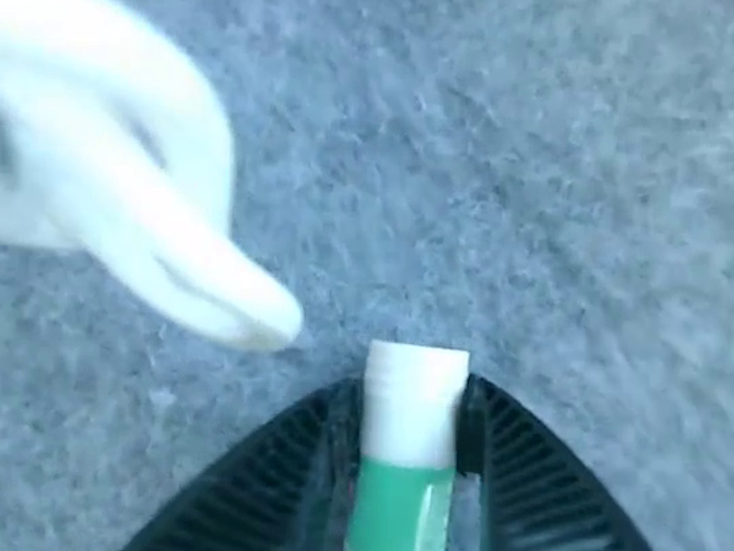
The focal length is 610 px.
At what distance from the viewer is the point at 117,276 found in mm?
134

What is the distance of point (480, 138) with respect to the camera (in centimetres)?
12.9

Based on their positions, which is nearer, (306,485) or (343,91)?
(306,485)

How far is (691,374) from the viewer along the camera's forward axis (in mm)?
123

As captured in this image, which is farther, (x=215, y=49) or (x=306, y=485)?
(x=215, y=49)

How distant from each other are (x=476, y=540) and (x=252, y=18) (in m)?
0.12

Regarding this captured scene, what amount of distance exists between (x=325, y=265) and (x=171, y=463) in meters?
0.05

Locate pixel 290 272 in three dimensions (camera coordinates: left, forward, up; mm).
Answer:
(16, 132, 1)

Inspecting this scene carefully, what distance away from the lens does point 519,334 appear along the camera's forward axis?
127mm

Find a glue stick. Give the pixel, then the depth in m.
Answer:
(404, 483), 0.110 m

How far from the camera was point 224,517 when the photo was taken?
0.291 feet

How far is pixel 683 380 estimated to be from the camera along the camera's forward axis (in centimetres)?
12.4

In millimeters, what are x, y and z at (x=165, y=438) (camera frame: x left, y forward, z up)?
(42, 133, -34)

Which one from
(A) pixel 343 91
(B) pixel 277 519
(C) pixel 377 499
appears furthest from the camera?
(A) pixel 343 91

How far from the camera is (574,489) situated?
0.299ft

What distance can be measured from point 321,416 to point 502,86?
78 millimetres

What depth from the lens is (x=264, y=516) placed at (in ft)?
0.29
